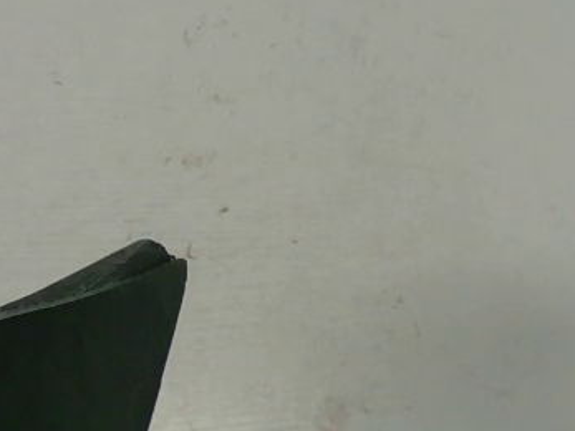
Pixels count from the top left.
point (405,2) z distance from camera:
46.0 cm.
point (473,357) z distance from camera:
35.8 cm.
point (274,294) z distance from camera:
37.9 cm.
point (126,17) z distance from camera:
46.2 cm.
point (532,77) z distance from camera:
43.0 cm.
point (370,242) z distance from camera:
38.8 cm.
